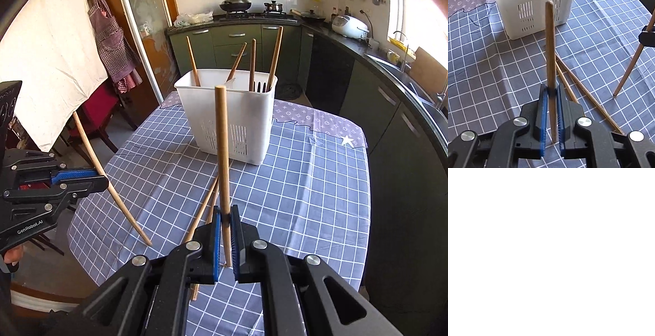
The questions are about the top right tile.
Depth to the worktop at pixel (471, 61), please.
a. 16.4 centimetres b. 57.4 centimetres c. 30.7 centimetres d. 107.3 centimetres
c. 30.7 centimetres
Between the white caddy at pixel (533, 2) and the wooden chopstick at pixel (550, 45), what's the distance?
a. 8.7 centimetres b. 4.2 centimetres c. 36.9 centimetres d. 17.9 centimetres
d. 17.9 centimetres
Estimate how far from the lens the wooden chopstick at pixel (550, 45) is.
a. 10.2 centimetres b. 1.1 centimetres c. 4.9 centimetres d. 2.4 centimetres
a. 10.2 centimetres
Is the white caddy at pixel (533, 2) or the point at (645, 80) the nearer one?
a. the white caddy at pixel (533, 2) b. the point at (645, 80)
a. the white caddy at pixel (533, 2)
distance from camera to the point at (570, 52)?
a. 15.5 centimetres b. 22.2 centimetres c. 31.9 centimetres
c. 31.9 centimetres
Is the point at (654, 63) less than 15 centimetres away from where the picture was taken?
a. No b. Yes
a. No
